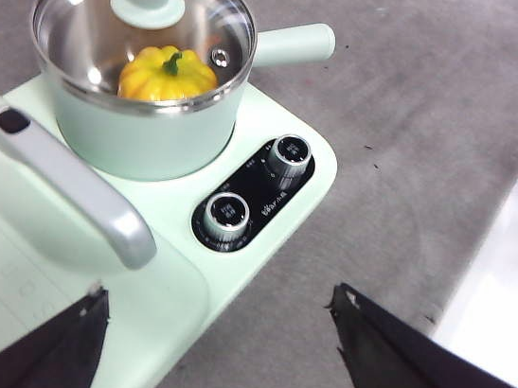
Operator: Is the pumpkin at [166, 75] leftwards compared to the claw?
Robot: yes
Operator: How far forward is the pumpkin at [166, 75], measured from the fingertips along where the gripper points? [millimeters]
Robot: 235 mm
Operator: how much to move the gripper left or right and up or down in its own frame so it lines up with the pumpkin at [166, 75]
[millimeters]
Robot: left by 44 mm and up by 43 mm
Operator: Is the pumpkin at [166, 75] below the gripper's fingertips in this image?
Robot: no
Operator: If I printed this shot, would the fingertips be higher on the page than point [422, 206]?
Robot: no
